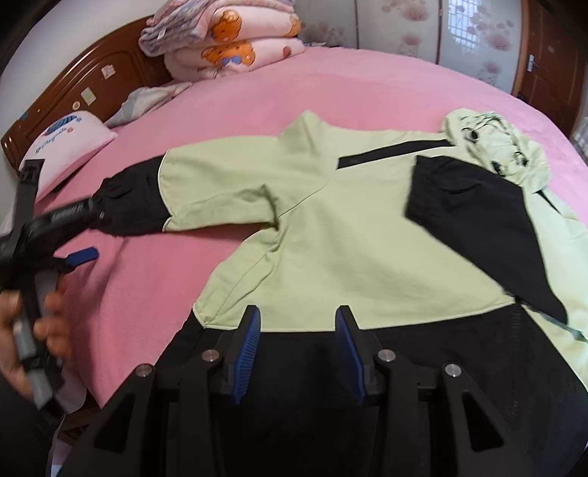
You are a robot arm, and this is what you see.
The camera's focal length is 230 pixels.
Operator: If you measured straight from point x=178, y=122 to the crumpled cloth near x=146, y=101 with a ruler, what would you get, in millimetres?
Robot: About 346mm
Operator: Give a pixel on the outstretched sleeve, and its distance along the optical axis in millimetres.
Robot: x=206, y=191, 276mm
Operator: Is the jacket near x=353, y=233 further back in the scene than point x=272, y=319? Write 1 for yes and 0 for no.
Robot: 1
